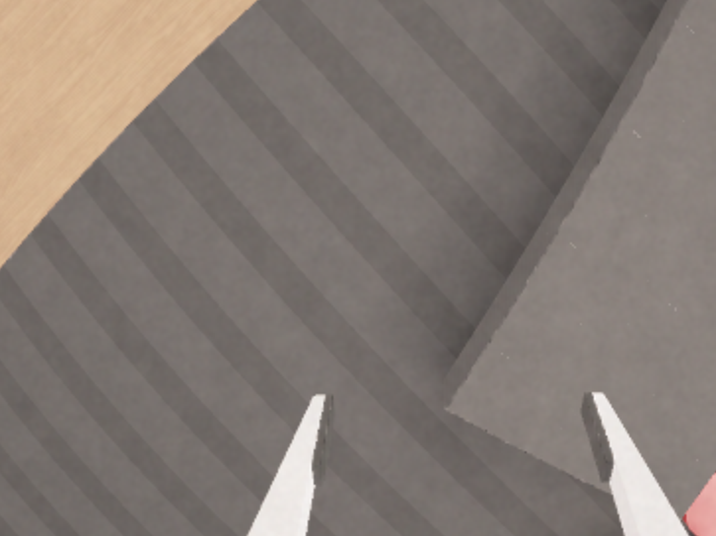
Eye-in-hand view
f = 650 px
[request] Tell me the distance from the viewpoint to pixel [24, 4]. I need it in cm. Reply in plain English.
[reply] The camera sees pixel [24, 4] at a depth of 126.2cm.
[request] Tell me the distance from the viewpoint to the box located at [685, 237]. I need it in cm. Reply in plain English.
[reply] The camera sees the box located at [685, 237] at a depth of 26.3cm.
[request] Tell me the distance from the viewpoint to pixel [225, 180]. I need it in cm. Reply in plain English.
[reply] The camera sees pixel [225, 180] at a depth of 32.1cm.
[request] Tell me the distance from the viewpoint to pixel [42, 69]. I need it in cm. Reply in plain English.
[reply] The camera sees pixel [42, 69] at a depth of 127.7cm.
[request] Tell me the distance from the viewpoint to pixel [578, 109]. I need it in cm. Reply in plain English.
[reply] The camera sees pixel [578, 109] at a depth of 29.9cm.
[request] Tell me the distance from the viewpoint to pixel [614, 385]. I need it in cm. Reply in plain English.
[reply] The camera sees pixel [614, 385] at a depth of 27.5cm.
